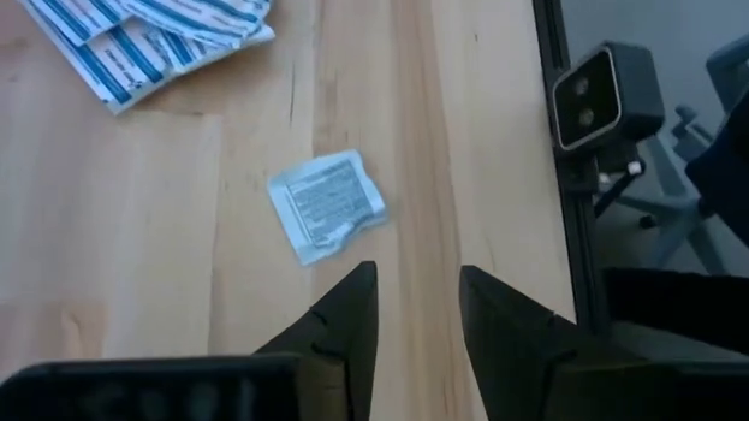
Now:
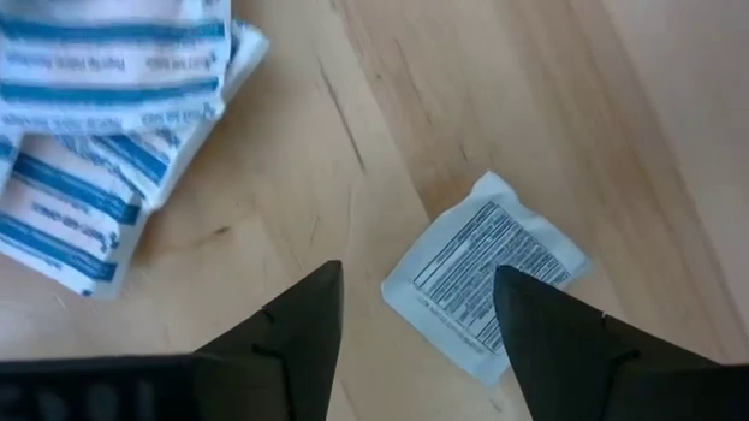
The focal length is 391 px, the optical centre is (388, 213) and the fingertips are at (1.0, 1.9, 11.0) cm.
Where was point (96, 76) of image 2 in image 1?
[184, 11]
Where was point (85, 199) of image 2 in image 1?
[136, 60]
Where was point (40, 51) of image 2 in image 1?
out of view
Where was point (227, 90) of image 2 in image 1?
[244, 42]
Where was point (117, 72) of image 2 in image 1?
[195, 14]
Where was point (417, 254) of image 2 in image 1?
[297, 172]
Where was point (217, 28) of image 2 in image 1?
[253, 19]
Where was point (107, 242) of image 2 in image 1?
[134, 83]
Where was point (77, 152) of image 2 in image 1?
[148, 37]
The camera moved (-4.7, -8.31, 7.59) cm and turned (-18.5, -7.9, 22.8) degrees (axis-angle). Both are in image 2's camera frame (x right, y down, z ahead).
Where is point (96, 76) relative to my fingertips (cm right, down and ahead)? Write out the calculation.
In image 1: (184, 11)
Lens distortion: small
With the camera's turn undone = (184, 11) rotated by (18.5, 7.9, -22.8) degrees = (120, -48)
Disparity in y = -48 - 76 = -124 px
Pixels from centre = -48 - 213 = -261 px
Depth = (focal length · move down - pixels from centre · move ahead) / disparity = (391 · (-8.31) - (-261) · 7.59) / (-124) = (-3249.21 - (-1980.99)) / (-124) = -1268.22 / (-124) = 10.2 cm
Right of the camera = (x - centre x) · depth / focal length = (96 - 388) · 10.2 / 391 = -7.6 cm
Down from the camera = (y - centre y) · depth / focal length = (76 - 213) · 10.2 / 391 = -3.6 cm
Offset = (right, down, depth) - fingertips = (-7.6, -3.6, 10.2) - (1.0, 1.9, 11.0) = (-8.6, -5.5, -0.8) cm
Between the fingers? no
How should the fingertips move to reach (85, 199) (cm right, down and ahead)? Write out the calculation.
In image 1: (136, 60)
Lens distortion: small
With the camera's turn undone = (136, 60) rotated by (18.5, 7.9, -22.8) degrees = (111, 31)
Disparity in y = 31 - 199 = -168 px
Pixels from centre = 31 - 213 = -182 px
Depth = (focal length · move down - pixels from centre · move ahead) / disparity = (391 · (-8.31) - (-182) · 7.59) / (-168) = (-3249.21 - (-1381.38)) / (-168) = -1867.83 / (-168) = 11.1 cm
Right of the camera = (x - centre x) · depth / focal length = (85 - 388) · 11.1 / 391 = -8.6 cm
Down from the camera = (y - centre y) · depth / focal length = (199 - 213) · 11.1 / 391 = -0.4 cm
Offset = (right, down, depth) - fingertips = (-8.6, -0.4, 11.1) - (1.0, 1.9, 11.0) = (-9.6, -2.3, 0.1) cm
Between the fingers? no
